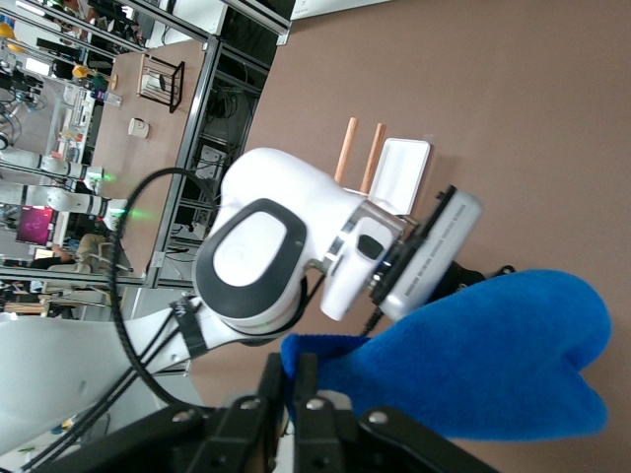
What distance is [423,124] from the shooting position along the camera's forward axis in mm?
699

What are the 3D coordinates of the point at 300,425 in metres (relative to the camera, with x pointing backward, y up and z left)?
(-0.108, -0.053, 0.005)

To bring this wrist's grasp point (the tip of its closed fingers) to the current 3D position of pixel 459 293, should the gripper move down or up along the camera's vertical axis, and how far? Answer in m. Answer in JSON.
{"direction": "up", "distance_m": 0.029}

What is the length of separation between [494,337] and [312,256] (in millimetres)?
160

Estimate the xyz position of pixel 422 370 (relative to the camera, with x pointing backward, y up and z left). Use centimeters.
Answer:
(-18.0, -6.3, -5.0)

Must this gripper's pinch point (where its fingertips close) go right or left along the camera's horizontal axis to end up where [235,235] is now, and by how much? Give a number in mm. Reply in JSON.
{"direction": "left", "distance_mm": 58}

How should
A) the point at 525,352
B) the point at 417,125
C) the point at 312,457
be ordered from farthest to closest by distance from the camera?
the point at 417,125, the point at 525,352, the point at 312,457

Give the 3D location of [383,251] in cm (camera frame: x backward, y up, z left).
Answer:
(-31.1, -1.1, -5.3)

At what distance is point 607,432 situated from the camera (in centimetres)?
43.5

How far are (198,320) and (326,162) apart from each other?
1.858 ft

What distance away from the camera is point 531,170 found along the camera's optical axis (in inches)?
21.31

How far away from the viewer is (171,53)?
2.040 meters

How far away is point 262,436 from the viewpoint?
0.358ft

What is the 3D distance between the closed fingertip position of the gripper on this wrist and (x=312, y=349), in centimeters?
1.4

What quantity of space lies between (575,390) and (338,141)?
735mm

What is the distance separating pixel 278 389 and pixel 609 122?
55.3 centimetres

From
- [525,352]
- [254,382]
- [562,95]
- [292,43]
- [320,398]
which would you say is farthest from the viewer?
[292,43]

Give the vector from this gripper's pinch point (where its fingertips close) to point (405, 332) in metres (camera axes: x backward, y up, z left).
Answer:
(-0.022, 0.014, -0.053)

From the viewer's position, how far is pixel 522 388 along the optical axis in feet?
0.652

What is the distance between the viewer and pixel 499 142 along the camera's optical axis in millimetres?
584

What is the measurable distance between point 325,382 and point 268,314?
0.149 m

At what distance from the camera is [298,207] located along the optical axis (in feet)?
1.067

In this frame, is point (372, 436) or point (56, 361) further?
point (56, 361)

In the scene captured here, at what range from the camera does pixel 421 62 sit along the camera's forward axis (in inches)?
28.53

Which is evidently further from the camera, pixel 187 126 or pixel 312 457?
pixel 187 126

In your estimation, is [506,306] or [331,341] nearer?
[331,341]

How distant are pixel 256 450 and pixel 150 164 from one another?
2.154m
